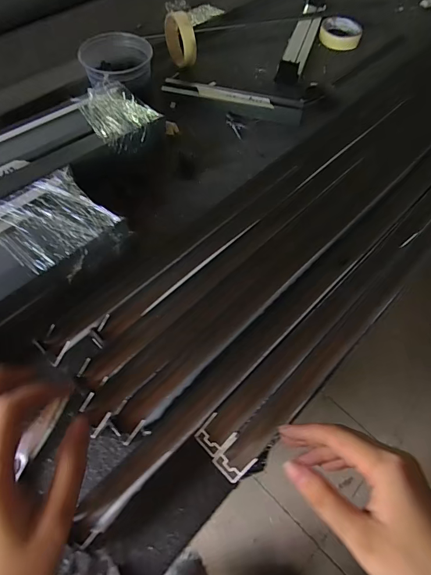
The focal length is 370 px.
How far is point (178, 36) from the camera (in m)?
0.665
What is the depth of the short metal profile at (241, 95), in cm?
64.4
